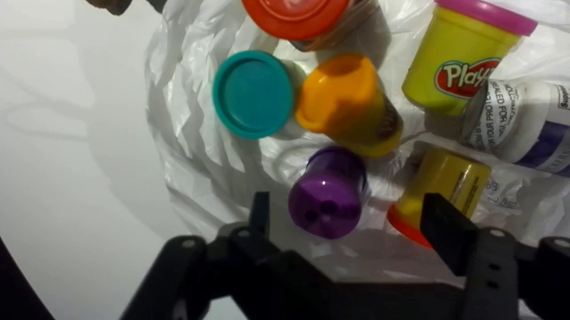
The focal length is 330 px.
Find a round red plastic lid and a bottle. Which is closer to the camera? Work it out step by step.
Round red plastic lid: at (295, 20), depth ≈ 12.0 cm
Bottle: at (517, 114), depth ≈ 16.8 cm
Comparison: 12.0 < 16.8
Closer to the camera: round red plastic lid
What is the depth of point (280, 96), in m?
0.19
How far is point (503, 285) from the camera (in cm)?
8.6
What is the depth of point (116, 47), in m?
0.27
